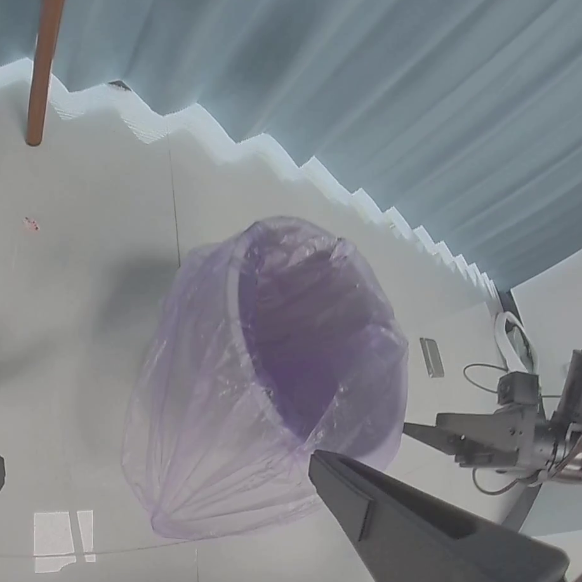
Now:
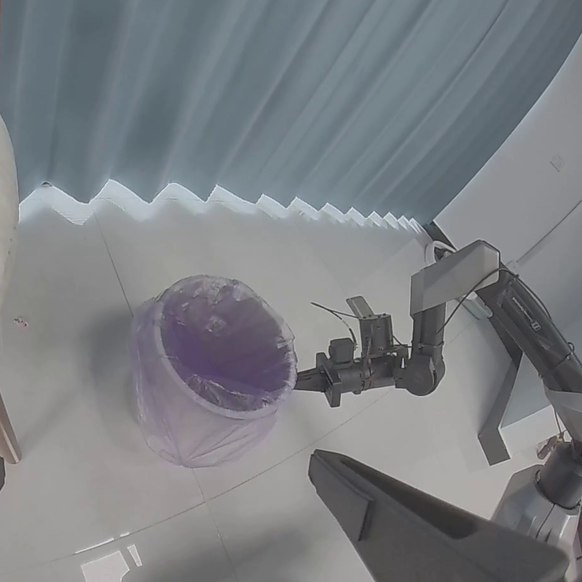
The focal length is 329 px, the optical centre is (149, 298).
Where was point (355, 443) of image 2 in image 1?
hidden
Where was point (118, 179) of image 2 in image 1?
[207, 105]
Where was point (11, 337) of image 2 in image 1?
[12, 238]
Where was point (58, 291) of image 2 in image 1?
[94, 203]
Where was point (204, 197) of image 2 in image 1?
[298, 162]
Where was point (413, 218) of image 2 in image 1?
[493, 280]
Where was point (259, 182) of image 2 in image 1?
[362, 172]
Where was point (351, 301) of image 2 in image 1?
[423, 342]
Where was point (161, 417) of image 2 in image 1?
[189, 419]
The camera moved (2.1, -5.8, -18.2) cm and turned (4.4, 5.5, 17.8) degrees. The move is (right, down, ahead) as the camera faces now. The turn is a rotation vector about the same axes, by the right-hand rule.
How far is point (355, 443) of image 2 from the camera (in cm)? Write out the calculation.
Match in image 1: hidden, so can't triangulate
Depth ~ 70.1 cm
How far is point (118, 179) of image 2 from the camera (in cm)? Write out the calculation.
Match in image 1: (207, 105)
Lens distortion: too large to triangulate
Depth ~ 92.5 cm
